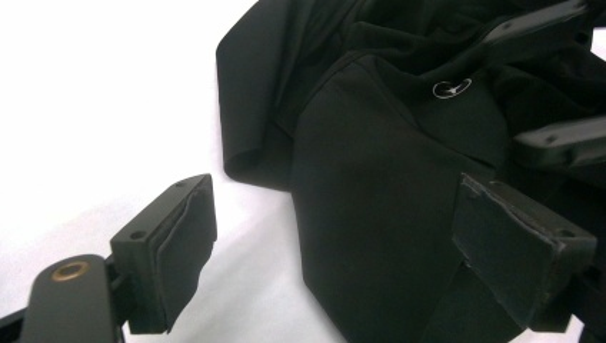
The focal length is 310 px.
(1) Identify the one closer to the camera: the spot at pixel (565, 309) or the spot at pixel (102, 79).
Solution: The spot at pixel (565, 309), by the look of it.
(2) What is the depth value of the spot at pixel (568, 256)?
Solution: Approximately 61 mm.
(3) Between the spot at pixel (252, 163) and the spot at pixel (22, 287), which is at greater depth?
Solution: the spot at pixel (252, 163)
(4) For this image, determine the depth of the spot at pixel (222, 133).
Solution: Somewhere near 168 mm.
